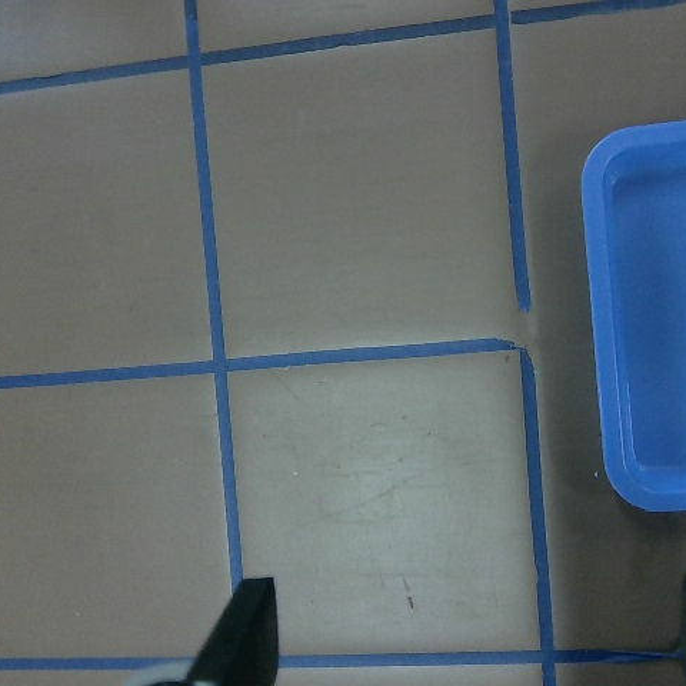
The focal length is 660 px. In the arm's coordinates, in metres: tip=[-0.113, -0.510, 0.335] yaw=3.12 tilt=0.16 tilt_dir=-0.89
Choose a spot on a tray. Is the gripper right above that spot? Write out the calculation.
Tray: at (613, 429)
Spot straight below the gripper: (500, 426)
Error right in the picture ≈ 0.079 m
Error up in the picture ≈ 0.002 m
Picture right, in the arm's axes = (cos(yaw), sin(yaw)) = (cos(3.12), sin(3.12)) = (-1.000, 0.022)
Picture up, in the arm's axes = (-sin(yaw), cos(yaw)) = (-0.022, -1.000)
Move = error right × picture right + error up × picture up = 0.079 × (-1.000, 0.022) + 0.002 × (-0.022, -1.000) = (-0.079, 0.000) m
Goal = tip + move = (-0.113, -0.510) + (-0.079, 0.000) = (-0.192, -0.510) m
Distance to move = √((-0.079)² + 0.000²) = 0.079 m
Lined up (within 0.02 m)? 0.079 ≥ 0.02, so no
